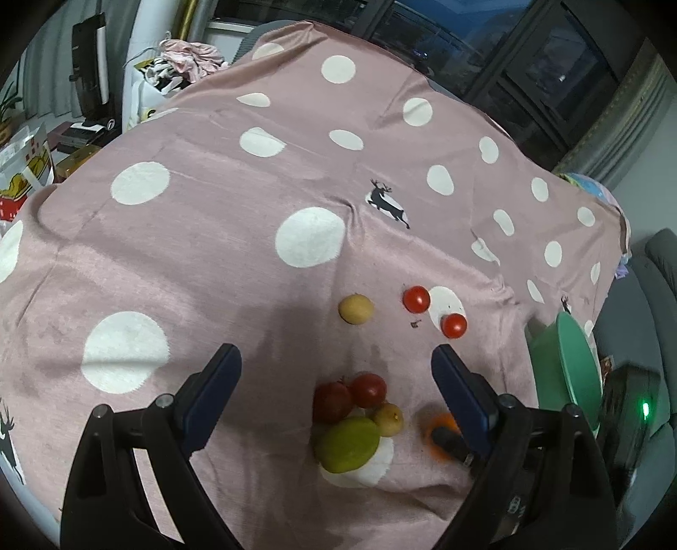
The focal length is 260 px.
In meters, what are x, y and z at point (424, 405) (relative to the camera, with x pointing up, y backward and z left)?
(-0.113, -0.202, -0.076)

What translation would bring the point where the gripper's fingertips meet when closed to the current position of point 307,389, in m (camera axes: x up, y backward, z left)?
(-0.032, -0.013, 0.019)

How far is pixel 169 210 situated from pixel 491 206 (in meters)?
0.593

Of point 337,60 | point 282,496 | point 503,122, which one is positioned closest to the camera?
point 282,496

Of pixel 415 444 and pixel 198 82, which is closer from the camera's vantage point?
pixel 415 444

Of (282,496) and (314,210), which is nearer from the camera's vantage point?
(282,496)

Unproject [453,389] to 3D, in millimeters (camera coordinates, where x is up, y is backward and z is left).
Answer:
(-43, -86, -44)

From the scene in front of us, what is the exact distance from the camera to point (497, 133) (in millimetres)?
484

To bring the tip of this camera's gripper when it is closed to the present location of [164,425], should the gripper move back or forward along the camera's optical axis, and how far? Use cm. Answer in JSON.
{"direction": "back", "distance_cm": 7.7}

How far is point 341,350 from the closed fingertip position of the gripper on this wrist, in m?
0.076

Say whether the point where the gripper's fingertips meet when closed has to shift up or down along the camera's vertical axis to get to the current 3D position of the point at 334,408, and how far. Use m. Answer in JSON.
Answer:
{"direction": "down", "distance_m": 0.050}

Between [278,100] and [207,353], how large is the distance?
0.482 m

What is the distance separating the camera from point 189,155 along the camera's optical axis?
0.242m

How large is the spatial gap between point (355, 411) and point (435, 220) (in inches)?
12.86

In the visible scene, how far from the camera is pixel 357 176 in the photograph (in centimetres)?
37.1

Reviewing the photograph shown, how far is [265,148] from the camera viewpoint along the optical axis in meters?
0.306

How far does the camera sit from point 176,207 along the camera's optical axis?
8.05 inches

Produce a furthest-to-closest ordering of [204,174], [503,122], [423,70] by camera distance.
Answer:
[503,122] > [423,70] > [204,174]

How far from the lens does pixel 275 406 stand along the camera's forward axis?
0.436 ft

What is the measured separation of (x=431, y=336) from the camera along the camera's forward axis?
25.3 cm

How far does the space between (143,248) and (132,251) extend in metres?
0.010

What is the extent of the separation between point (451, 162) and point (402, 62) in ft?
0.811

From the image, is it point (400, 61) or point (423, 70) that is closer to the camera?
point (400, 61)

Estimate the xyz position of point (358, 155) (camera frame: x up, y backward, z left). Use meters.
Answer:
(0.211, -0.415, -0.033)

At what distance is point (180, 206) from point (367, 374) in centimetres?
22.1

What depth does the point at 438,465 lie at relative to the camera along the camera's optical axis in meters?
0.168

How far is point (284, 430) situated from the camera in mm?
122
